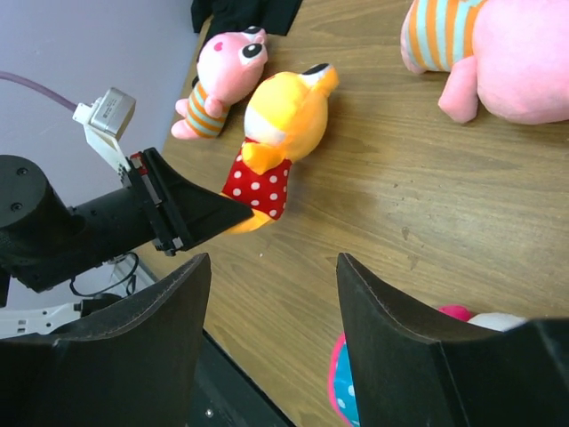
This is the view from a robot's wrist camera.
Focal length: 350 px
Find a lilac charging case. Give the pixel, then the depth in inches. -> There isn't a lilac charging case in this view.
Locate any toy with one point. -> 280,124
